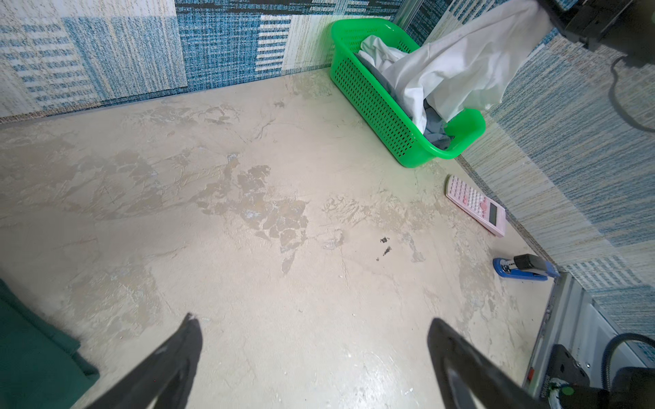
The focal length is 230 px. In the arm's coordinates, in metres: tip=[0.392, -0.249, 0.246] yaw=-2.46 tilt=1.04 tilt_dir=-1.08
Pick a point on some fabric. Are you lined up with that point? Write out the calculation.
Fabric: pixel (46, 375)
Going straight down, the gripper lands at: (255, 340)
Gap right in the picture: about -0.178 m
Gap up in the picture: about -0.026 m
Picture right, in the arm's axes = (cos(yaw), sin(yaw)) = (cos(-2.46), sin(-2.46)) = (-0.777, -0.630)
Picture up, in the arm's axes = (-sin(yaw), cos(yaw)) = (0.630, -0.777)
Move = gap right * picture right + gap up * picture up = -0.178 * (-0.777, -0.630) + (-0.026) * (0.630, -0.777) = (0.122, 0.132) m
Goal = tip + move = (0.392, -0.249) + (0.122, 0.132) = (0.514, -0.117) m
Length of the move = sqrt(0.122^2 + 0.132^2) = 0.180 m
Lined up (within 0.02 m)? 0.180 >= 0.02, so no
